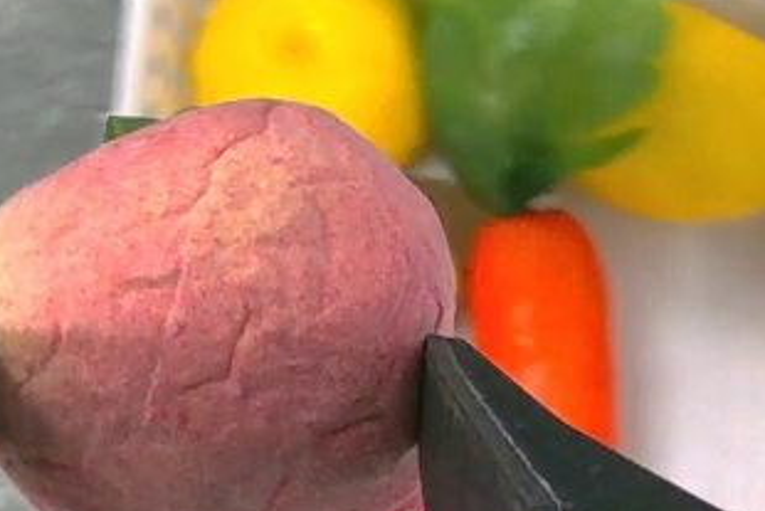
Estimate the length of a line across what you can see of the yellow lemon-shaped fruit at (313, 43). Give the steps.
Actual size ~ 6.5 cm
Edges: (208, 11), (419, 75)
Size in pixels = sqrt((419 - 208)**2 + (75 - 11)**2) = 220 px
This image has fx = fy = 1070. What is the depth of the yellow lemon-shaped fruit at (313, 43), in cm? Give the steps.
Depth = focal length * actual size / size in pixels = 1070 * 6.5 / 220 = 31.6 cm
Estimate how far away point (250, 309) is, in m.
0.136
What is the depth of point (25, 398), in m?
0.141
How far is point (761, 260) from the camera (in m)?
0.339
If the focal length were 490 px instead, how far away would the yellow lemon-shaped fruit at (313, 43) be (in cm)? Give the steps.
Depth = focal length * actual size / size in pixels = 490 * 6.5 / 220 = 14.5 cm
